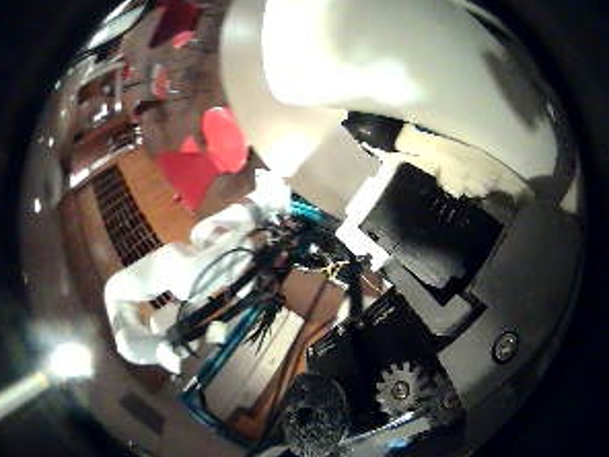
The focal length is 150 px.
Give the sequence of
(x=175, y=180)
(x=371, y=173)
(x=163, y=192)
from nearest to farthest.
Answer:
(x=371, y=173)
(x=175, y=180)
(x=163, y=192)

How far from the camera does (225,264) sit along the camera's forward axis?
0.294m

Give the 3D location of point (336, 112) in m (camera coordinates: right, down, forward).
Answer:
(0.065, -0.235, 0.266)

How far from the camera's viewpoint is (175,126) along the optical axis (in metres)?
1.565

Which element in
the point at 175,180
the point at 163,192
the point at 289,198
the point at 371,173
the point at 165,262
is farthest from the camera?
the point at 163,192

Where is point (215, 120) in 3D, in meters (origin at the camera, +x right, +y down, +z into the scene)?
(-0.582, -0.696, 0.789)

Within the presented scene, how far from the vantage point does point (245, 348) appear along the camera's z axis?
2546 mm

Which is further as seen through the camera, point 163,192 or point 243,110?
point 163,192

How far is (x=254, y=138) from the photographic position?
39.0 cm

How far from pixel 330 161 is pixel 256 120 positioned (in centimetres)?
23.2

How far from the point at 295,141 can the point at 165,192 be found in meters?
3.476

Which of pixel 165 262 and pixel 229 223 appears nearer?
pixel 165 262

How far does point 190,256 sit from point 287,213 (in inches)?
15.36

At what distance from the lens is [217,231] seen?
13.12 inches

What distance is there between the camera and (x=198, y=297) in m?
0.245

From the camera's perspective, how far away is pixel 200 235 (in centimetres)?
32.7

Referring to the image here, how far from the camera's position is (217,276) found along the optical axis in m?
0.275

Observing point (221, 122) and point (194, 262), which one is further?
point (221, 122)

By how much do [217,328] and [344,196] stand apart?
0.365 m

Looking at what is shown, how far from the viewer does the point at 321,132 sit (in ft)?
1.001

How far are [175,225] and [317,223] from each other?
298.0cm

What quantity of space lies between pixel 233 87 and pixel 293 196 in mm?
401

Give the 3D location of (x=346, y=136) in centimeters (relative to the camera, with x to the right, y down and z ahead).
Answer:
(8.8, -18.9, 28.8)
